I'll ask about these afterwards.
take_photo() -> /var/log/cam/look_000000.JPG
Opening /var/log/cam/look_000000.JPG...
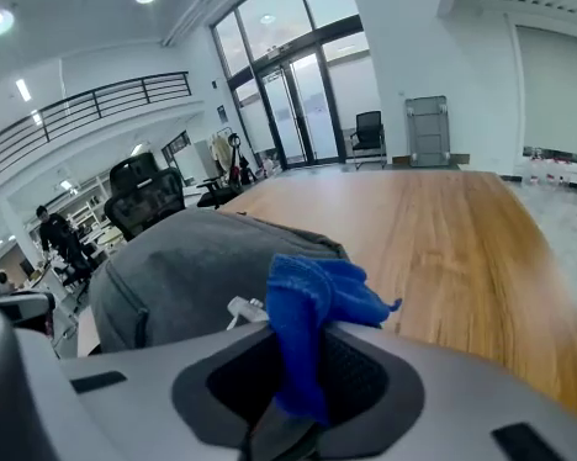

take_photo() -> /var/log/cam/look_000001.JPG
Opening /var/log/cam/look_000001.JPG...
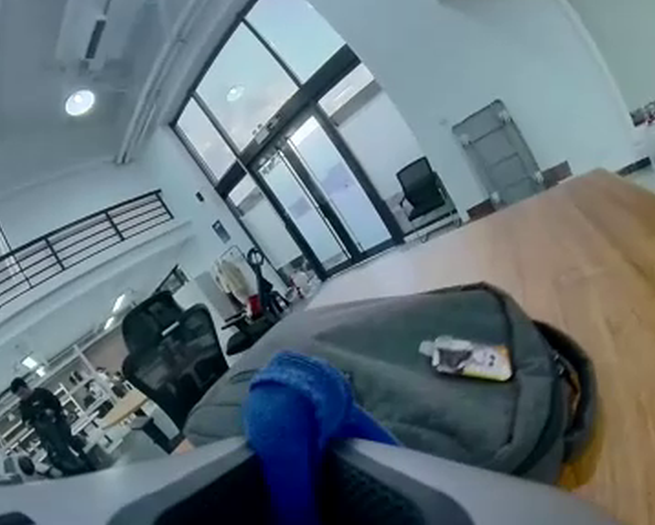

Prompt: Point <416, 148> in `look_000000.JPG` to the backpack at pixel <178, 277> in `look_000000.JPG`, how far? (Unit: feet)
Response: 11.7 feet.

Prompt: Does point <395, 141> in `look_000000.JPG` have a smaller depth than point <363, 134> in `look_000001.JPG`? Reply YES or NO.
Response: YES.

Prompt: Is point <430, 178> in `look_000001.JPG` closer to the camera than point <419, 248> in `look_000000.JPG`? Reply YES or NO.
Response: NO.

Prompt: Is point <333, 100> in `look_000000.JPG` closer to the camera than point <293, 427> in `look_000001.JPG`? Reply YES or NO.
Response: NO.

